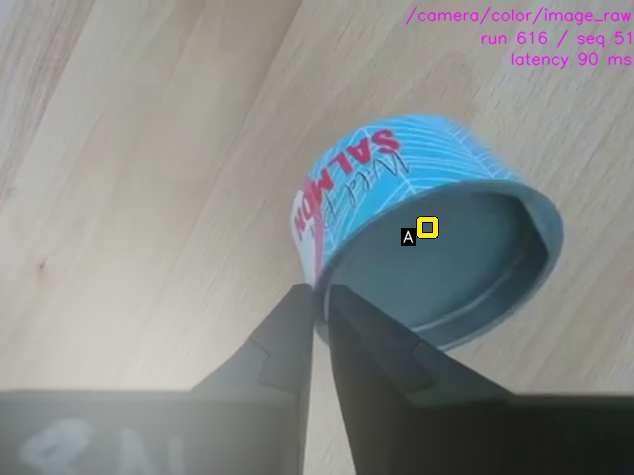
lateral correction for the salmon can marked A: right 2.8 centimeters
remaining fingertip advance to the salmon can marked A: 1.1 centimeters
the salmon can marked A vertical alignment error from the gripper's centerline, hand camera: up 1.8 centimeters
